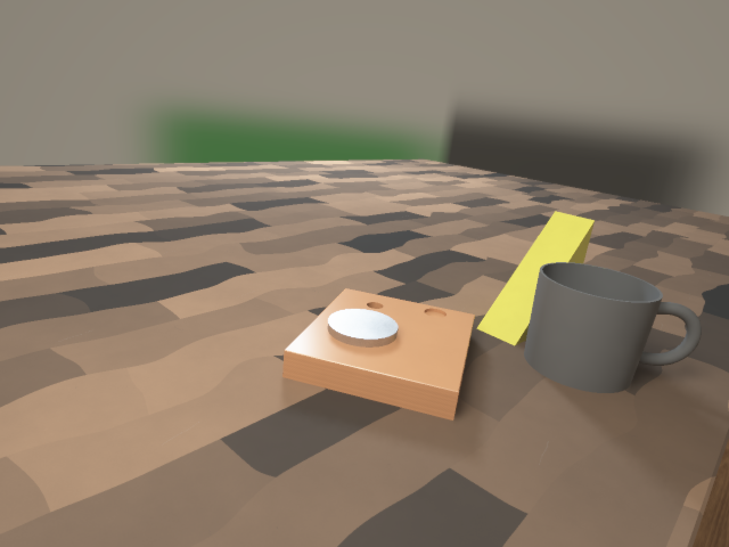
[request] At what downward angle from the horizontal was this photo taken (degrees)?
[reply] 19
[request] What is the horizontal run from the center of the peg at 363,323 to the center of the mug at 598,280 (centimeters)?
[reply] 18
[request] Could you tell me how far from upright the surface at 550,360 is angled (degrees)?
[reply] 3
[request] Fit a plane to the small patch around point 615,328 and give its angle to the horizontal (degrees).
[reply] 88
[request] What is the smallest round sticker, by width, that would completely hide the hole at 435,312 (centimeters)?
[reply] 2
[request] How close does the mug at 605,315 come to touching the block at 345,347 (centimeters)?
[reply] 5
